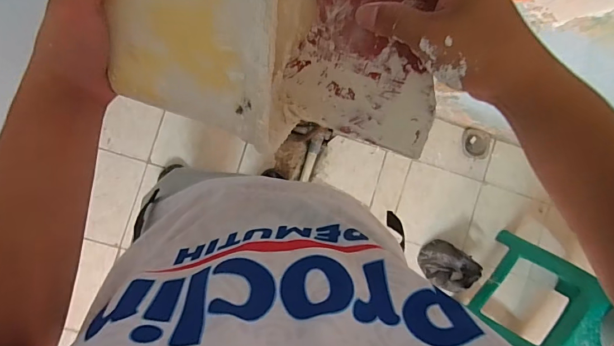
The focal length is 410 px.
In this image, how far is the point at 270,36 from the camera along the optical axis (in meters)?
0.234

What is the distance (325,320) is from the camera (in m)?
0.258

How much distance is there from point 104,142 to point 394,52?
4.071ft

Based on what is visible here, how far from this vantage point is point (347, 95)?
1.030ft

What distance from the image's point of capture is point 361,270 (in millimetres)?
309

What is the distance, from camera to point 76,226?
33.2cm

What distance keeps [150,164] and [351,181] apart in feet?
2.265

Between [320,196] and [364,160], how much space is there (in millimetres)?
1072

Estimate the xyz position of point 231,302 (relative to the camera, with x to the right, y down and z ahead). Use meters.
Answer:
(-0.048, 0.082, 0.265)

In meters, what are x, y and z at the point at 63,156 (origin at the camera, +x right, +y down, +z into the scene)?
(-0.178, -0.012, 0.297)

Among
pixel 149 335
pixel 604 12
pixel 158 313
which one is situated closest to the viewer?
pixel 149 335

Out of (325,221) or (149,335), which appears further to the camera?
(325,221)

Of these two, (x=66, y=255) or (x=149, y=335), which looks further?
(x=66, y=255)

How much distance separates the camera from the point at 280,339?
24.2 centimetres

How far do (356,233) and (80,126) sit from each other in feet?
0.744

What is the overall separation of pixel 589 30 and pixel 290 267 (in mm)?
666

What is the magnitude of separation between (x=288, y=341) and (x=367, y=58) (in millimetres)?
202

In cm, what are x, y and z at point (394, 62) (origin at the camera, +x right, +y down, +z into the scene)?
(6.4, -8.1, 29.6)

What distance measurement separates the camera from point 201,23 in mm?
252

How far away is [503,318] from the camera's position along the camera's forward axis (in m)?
1.530

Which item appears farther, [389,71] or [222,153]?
[222,153]

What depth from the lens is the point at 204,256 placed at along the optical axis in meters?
0.324

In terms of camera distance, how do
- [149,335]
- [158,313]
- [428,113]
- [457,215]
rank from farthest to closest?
[457,215] → [428,113] → [158,313] → [149,335]
